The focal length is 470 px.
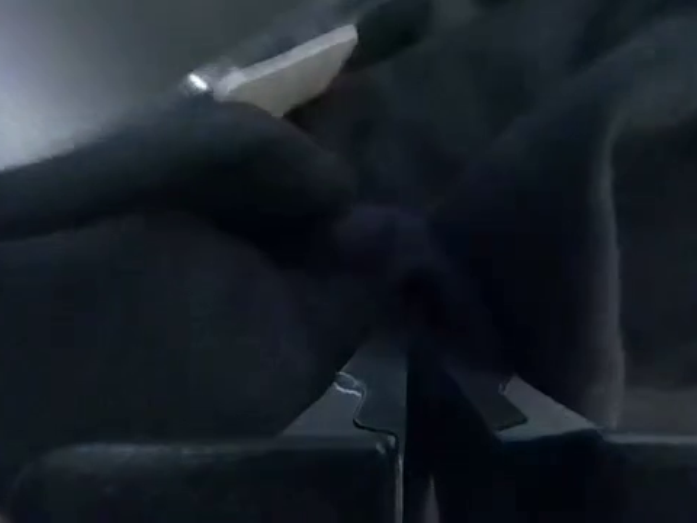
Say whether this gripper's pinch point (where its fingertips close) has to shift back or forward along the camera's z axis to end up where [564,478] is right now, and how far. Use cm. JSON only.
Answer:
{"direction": "back", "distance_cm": 6.7}

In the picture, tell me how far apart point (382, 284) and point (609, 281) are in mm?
49

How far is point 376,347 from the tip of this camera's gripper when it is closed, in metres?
0.026

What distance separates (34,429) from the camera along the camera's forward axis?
0.350 ft

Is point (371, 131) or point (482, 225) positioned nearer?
point (482, 225)

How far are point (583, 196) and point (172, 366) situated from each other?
9.6 centimetres

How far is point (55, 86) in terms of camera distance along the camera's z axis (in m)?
0.141

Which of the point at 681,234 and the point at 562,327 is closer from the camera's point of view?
the point at 562,327

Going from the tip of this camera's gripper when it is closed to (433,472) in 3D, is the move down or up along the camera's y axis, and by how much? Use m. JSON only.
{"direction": "down", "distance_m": 0.021}

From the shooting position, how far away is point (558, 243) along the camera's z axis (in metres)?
0.090

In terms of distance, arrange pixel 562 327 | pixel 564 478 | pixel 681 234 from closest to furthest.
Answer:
pixel 564 478 < pixel 562 327 < pixel 681 234

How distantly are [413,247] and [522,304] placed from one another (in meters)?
0.028

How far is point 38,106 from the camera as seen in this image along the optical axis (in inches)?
5.50

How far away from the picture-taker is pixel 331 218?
4.97 inches

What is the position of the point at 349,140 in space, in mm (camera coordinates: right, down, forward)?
(0, -37, 146)

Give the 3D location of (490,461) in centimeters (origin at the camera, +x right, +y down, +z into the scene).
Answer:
(1.8, 2.6, 5.9)

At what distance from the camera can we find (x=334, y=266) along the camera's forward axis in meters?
0.120

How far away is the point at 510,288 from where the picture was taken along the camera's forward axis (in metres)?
0.096

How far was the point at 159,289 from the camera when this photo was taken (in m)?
0.116

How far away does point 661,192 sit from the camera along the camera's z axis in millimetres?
107

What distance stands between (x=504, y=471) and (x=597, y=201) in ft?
0.184

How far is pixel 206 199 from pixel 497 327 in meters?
0.076

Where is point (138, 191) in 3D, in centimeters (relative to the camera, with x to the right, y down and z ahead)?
(-5.0, -1.7, 11.5)

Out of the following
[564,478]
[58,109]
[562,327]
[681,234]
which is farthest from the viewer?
[58,109]

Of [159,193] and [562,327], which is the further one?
[159,193]

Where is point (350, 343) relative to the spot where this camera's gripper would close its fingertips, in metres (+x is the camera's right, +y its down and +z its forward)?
(-0.016, 0.001, 0.005)

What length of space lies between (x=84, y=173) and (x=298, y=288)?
0.186 ft
